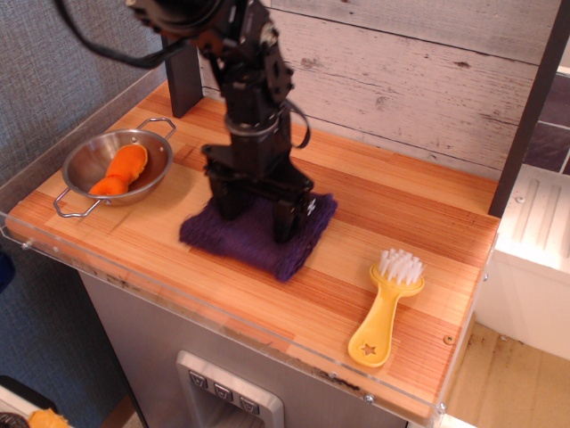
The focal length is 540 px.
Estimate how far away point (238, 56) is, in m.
0.34
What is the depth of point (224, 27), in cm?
30.8
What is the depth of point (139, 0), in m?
0.30
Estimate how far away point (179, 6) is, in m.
0.27
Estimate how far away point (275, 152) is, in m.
0.43
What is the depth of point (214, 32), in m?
0.30
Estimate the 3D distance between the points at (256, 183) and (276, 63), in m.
0.11
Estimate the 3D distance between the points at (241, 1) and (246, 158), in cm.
12.6
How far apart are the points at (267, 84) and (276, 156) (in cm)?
7.5
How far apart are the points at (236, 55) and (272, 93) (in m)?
0.05
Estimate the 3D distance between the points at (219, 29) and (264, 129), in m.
0.10
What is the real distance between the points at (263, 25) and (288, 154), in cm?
12.3
